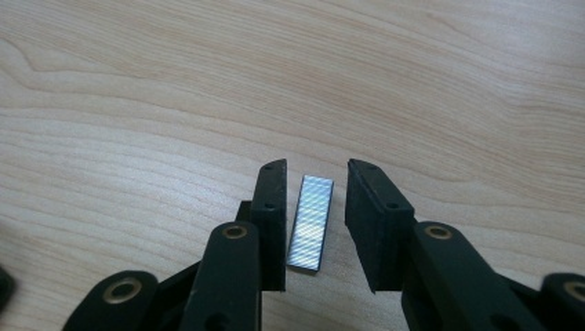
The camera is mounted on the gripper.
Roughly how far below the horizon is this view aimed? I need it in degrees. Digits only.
67
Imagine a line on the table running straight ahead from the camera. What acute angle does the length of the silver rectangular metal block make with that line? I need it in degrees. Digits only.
13
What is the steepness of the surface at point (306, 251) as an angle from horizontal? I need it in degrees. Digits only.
1
